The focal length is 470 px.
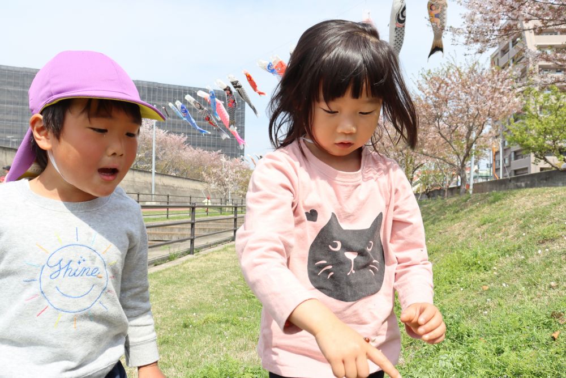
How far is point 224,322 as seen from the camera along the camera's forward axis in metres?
4.66

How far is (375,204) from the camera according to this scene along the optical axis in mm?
1339

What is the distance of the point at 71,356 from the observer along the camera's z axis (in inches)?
51.9

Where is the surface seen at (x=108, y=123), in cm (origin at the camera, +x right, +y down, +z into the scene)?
(-52, -20, 141)

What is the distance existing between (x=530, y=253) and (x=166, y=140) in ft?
147

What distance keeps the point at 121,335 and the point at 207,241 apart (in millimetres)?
11725

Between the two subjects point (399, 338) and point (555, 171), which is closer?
point (399, 338)

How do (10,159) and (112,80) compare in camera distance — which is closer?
(112,80)

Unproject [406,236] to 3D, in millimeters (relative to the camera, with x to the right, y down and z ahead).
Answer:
(366, 141, 1380)

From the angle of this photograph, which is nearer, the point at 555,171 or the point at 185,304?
the point at 185,304

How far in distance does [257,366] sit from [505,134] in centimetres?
2271

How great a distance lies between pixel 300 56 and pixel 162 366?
2.97 metres

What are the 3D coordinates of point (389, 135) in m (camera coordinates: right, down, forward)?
(0.38, -0.19, 1.67)

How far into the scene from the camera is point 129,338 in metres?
1.56

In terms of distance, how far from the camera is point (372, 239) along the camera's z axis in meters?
1.30

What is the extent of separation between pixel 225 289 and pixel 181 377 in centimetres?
329

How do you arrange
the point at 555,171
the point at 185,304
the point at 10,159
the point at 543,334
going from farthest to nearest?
the point at 10,159 > the point at 555,171 > the point at 185,304 > the point at 543,334

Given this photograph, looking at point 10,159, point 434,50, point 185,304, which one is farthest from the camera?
point 10,159

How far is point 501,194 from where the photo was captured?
1018cm

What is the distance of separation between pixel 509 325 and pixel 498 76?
1446cm

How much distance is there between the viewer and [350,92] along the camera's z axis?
124cm

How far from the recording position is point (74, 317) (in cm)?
135

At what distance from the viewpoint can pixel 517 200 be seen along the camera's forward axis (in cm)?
880
